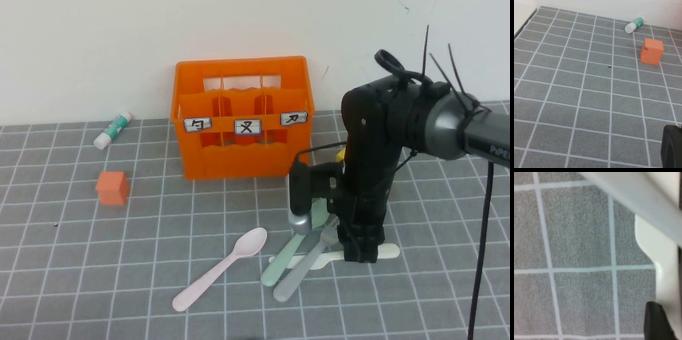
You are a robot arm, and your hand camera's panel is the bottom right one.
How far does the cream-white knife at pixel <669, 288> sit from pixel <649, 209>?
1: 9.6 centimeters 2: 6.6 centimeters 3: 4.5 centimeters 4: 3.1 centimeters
3
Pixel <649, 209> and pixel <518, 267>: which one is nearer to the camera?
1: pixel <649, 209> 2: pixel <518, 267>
1
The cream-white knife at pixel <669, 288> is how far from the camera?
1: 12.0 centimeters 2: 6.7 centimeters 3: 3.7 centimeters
1
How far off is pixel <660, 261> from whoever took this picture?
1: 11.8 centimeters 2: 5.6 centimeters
1
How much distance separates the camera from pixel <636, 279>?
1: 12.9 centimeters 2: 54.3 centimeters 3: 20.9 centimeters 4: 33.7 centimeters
1
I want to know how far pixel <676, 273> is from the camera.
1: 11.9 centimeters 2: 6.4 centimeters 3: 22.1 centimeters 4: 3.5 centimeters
1
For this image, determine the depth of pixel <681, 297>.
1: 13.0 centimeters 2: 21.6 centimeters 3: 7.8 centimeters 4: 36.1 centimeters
1
